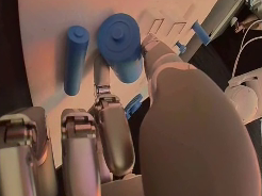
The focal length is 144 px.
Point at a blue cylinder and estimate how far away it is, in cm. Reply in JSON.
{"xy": [76, 57], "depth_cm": 8.6}
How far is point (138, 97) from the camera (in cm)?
37.3
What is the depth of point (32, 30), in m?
0.064
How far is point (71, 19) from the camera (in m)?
0.080
